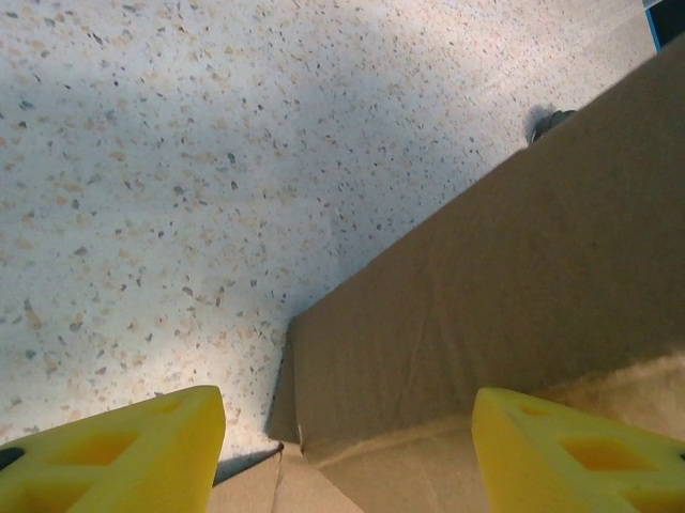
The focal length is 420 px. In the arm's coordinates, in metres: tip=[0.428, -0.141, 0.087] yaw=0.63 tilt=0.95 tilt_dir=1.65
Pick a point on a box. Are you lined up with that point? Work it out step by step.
Box: pixel (541, 285)
Where the gripper would land, going straight down: (228, 396)
Gap right in the image ≈ 0.023 m
Gap up in the image ≈ 0.024 m
Image right, in the arm's axes = (cos(yaw), sin(yaw)) = (cos(0.63), sin(0.63)) = (0.808, 0.589)
Image up, in the arm's axes = (-sin(yaw), cos(yaw)) = (-0.589, 0.808)
Move = gap right · image right + gap up · image up = 0.023 · (0.808, 0.589) + 0.024 · (-0.589, 0.808) = (0.004, 0.033) m
New position = tip + move = (0.428, -0.141) + (0.004, 0.033) = (0.432, -0.108) m
Distance to move = √(0.004² + 0.033²) = 0.033 m
Lined up (within 0.02 m)? 0.033 ≥ 0.02, so no
